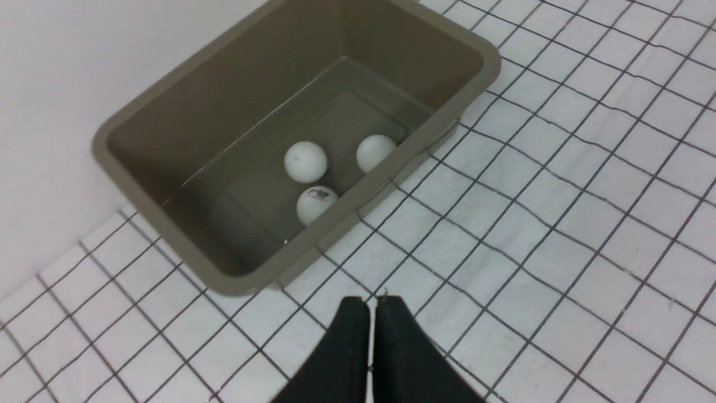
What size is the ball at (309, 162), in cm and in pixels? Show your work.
True size ≈ 4.1 cm
Edges: (284, 162), (327, 162)
Size in the image = 327 - 284 = 43 px
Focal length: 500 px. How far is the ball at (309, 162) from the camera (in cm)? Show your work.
Depth = focal length × true size / size in the image = 500 × 4.1 / 43 = 47.7 cm
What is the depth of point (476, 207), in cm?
45.2
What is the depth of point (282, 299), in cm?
43.4
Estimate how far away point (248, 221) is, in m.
0.474
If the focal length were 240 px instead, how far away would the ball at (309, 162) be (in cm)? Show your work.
Depth = focal length × true size / size in the image = 240 × 4.1 / 43 = 22.9 cm
